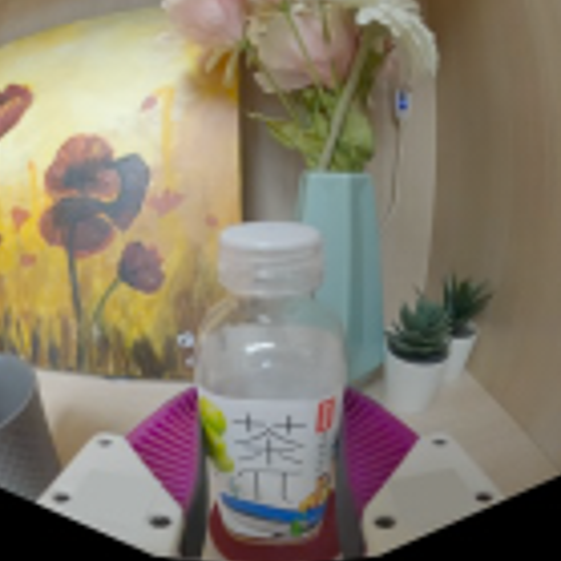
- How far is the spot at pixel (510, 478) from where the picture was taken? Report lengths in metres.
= 0.194
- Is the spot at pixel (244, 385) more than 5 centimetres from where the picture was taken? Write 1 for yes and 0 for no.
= 1
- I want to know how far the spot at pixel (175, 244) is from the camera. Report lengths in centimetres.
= 31.2
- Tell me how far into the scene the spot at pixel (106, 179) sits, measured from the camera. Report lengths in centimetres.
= 29.8
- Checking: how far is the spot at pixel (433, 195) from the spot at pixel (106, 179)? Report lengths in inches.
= 15.0
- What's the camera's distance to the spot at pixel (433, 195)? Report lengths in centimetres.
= 41.4
